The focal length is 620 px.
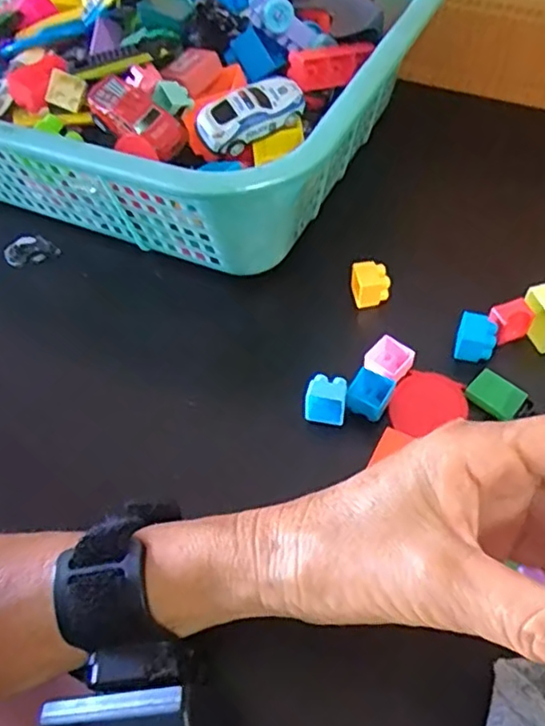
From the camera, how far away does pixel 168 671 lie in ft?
0.74

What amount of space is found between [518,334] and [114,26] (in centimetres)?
32.8

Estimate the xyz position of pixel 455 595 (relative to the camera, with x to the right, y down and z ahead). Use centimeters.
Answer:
(5.3, 6.7, 17.6)

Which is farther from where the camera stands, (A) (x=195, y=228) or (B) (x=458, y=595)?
(A) (x=195, y=228)

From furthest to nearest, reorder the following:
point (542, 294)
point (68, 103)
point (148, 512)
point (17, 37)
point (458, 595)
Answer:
point (17, 37) → point (68, 103) → point (542, 294) → point (148, 512) → point (458, 595)

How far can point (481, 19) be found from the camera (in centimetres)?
46.1

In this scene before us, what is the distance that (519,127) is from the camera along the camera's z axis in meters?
0.52

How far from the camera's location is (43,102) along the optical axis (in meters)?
0.40

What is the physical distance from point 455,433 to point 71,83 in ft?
1.10

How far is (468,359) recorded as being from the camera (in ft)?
1.14

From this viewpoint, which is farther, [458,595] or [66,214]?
[66,214]

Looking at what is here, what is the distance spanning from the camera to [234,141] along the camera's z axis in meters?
0.35

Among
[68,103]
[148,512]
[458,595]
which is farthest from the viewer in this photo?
[68,103]

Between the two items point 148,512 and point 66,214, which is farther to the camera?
point 66,214

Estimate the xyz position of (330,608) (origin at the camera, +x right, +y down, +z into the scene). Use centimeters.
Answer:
(1.9, 7.9, 19.9)

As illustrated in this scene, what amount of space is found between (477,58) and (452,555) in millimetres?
432

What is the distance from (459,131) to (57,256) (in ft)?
1.12

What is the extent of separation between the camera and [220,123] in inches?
13.76

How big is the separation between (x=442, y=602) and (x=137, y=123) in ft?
1.00

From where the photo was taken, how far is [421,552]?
186 mm

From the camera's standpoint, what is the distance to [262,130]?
14.11 inches

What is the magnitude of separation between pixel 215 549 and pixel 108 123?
0.885 feet

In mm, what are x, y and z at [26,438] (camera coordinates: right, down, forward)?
(-142, 43, 357)
